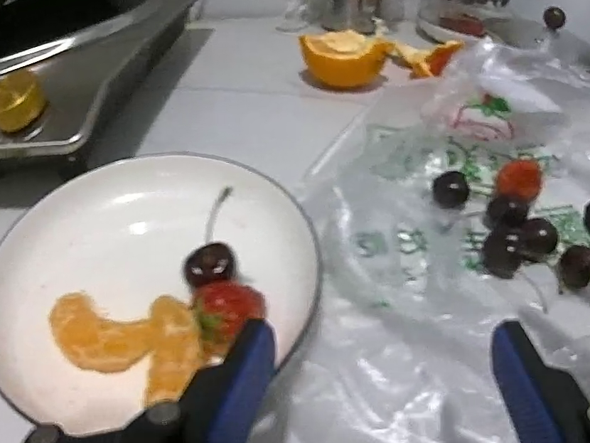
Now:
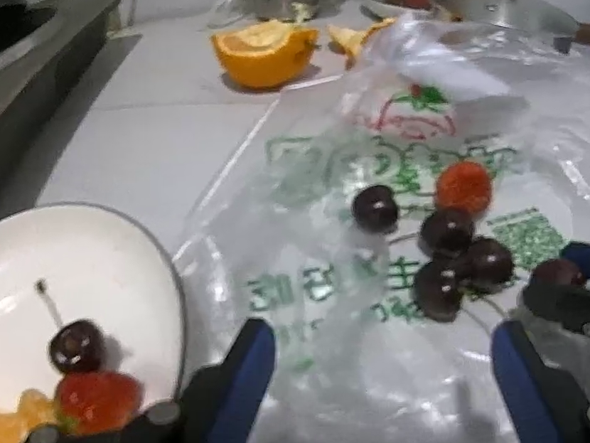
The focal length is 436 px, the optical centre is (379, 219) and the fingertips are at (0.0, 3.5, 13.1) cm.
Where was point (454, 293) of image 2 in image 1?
[516, 254]
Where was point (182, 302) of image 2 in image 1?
[313, 237]
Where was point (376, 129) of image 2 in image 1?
[452, 128]
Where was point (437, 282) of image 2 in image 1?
[503, 244]
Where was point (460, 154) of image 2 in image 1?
[512, 157]
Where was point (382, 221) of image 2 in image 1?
[455, 200]
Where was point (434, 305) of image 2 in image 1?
[499, 263]
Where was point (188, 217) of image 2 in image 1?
[302, 180]
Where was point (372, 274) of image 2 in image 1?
[448, 239]
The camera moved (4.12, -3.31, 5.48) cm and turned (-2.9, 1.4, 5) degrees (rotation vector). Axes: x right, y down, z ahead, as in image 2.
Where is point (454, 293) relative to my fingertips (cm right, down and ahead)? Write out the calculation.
In image 1: (516, 254)
Lens distortion: small
Without the rotation = (516, 254) rotated by (2.9, -1.4, -5) degrees = (506, 220)
Parallax in y = 220 - 293 = -73 px
Pixels from centre = 220 - 219 = 1 px
Depth = (focal length * move down - pixels from centre * move ahead) / parallax = (436 * (-3.31) - 1 * 5.48) / (-73) = (-1443.16 - 5.48) / (-73) = -1448.64 / (-73) = 19.8 cm
Right of the camera = (x - centre x) * depth / focal length = (454 - 379) * 19.8 / 436 = 3.4 cm
Down from the camera = (y - centre y) * depth / focal length = (293 - 219) * 19.8 / 436 = 3.4 cm
Offset = (right, down, depth) - fingertips = (3.4, 3.4, 19.8) - (0.0, 3.5, 13.1) = (3.4, -0.1, 6.7) cm
Would the fingertips close on that exact spot? no
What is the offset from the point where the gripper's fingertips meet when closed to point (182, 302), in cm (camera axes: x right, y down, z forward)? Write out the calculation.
In image 1: (313, 237)
Lens distortion: too large to triangulate
Depth ≈ 15.9 cm
Right of the camera ≈ -7.9 cm
Down from the camera ≈ 3.3 cm
Offset = (right, down, depth) - fingertips = (-7.9, 3.3, 15.9) - (0.0, 3.5, 13.1) = (-7.9, -0.2, 2.8) cm
Would the fingertips close on that exact spot? no
